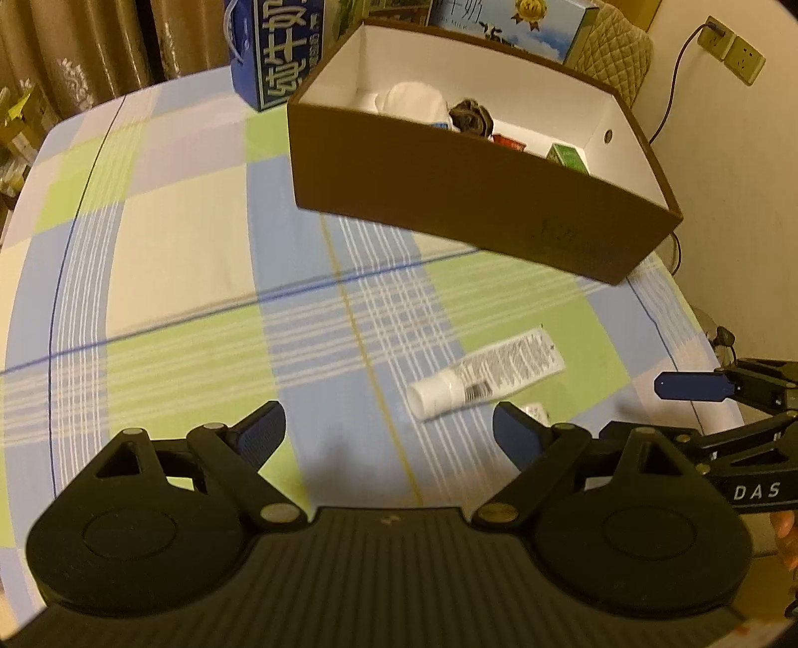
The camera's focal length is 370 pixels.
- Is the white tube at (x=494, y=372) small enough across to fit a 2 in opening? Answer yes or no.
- Yes
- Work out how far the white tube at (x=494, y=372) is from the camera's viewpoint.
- 269 mm
